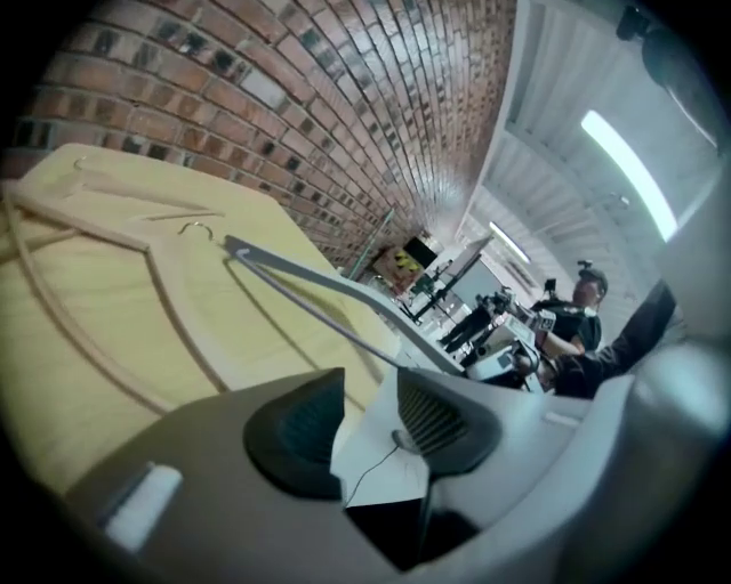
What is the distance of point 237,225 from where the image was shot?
26.2 cm

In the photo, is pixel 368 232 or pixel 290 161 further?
pixel 368 232

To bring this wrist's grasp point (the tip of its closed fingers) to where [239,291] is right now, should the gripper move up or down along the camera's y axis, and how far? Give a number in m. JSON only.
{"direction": "up", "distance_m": 0.048}

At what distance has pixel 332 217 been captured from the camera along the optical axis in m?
0.82

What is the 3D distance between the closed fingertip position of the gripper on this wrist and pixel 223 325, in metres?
0.15

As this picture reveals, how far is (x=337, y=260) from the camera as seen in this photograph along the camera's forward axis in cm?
122.2

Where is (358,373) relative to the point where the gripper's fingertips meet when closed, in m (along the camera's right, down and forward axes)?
(-0.021, 0.063, 0.105)

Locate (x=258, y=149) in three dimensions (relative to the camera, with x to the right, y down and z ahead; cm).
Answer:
(-30.2, -38.0, 35.1)

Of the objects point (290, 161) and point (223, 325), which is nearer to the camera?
point (223, 325)

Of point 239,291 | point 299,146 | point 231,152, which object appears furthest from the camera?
point 299,146

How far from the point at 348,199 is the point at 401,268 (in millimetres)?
903

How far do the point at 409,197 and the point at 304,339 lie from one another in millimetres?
1313

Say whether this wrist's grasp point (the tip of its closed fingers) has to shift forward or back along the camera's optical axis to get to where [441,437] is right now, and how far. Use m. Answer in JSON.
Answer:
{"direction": "back", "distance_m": 0.052}

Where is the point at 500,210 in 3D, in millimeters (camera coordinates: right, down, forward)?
(2588, -1499, 2691)

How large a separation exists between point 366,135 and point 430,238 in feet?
6.37

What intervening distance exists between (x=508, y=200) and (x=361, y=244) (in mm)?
2940

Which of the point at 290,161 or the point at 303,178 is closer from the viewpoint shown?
the point at 290,161

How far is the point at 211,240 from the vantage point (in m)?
0.19

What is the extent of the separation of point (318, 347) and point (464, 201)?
331.0 centimetres

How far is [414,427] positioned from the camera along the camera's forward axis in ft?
0.26

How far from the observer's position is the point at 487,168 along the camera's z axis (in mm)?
1818

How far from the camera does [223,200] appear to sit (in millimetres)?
280

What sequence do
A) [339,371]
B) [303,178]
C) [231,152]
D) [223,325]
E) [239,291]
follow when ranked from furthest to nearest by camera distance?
[303,178] → [231,152] → [239,291] → [223,325] → [339,371]

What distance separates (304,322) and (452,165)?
5.591 ft

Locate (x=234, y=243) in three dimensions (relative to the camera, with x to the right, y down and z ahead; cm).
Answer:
(-18.8, -6.2, 20.3)

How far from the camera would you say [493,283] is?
9.182ft

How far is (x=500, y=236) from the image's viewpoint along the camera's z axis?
3072 millimetres
